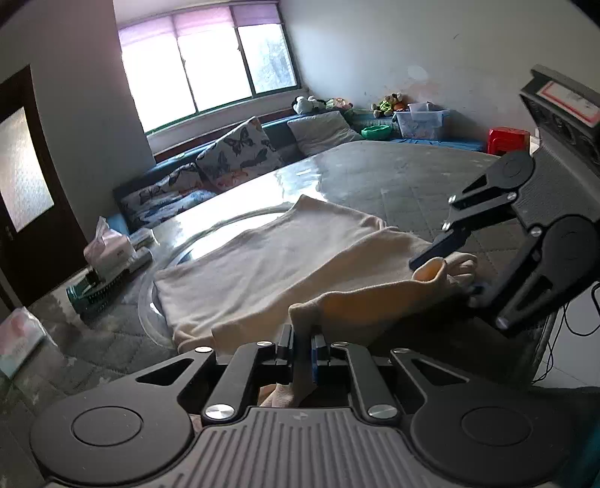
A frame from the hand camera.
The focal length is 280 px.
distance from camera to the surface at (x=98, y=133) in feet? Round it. 5 ft
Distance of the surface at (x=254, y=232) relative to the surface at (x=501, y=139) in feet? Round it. 6 ft
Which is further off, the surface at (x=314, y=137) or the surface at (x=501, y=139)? the surface at (x=314, y=137)
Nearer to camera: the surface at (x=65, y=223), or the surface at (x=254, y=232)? the surface at (x=254, y=232)
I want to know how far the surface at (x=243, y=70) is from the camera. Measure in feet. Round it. 9 ft
